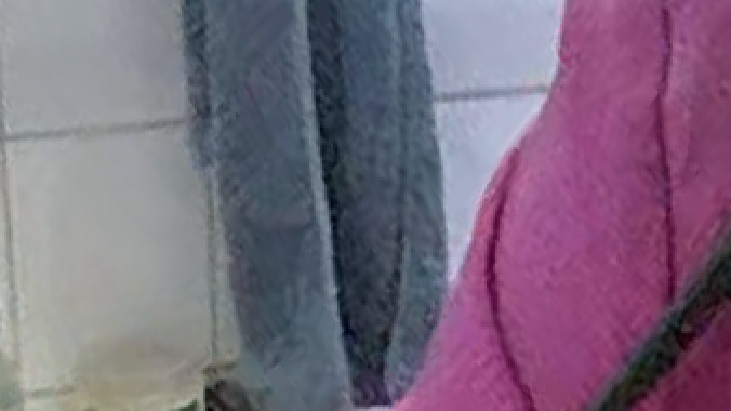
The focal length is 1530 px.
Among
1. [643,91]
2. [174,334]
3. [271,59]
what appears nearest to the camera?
[643,91]

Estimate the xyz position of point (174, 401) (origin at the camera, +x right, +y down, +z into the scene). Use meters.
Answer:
(-0.138, 0.141, 1.107)

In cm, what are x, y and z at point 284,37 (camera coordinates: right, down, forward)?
(-5.6, -11.5, 104.5)

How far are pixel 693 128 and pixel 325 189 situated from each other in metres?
0.872

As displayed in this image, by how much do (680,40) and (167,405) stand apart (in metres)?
0.936

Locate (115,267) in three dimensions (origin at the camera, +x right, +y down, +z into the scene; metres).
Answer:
(-0.194, 0.048, 1.189)

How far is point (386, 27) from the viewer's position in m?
1.071

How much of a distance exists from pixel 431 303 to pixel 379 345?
4.9 cm

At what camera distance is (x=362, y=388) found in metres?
1.130

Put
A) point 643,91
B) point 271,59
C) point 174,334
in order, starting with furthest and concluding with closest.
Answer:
point 174,334, point 271,59, point 643,91

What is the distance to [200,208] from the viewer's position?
1.257 m

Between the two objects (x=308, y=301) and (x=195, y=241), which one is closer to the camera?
(x=308, y=301)

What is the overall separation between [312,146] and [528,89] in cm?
20.1

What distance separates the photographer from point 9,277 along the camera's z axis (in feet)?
3.593

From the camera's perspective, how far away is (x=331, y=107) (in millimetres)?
1066

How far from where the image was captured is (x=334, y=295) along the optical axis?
109.9 centimetres

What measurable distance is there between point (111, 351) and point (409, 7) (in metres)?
0.358

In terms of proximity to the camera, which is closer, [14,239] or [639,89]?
[639,89]

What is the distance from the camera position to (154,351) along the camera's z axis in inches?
48.39

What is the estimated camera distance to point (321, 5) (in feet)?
3.431

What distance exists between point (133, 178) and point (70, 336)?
13.2 centimetres

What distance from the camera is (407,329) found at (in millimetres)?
1137

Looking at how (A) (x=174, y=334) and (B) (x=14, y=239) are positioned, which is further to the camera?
(A) (x=174, y=334)
